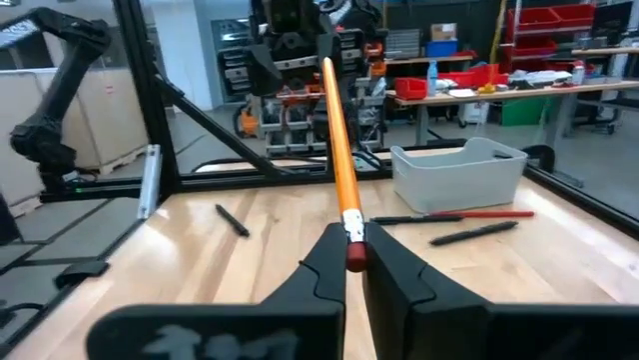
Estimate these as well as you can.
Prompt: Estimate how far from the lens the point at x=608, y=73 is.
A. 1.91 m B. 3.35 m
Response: B

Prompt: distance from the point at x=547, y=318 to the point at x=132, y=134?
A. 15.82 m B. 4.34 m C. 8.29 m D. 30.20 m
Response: B

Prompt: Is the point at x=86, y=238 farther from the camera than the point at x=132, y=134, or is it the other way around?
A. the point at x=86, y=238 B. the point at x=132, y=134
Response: B

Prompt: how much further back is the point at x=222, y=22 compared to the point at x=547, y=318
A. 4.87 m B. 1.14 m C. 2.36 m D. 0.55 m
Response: A

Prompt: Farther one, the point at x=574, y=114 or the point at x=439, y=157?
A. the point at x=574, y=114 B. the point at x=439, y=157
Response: A

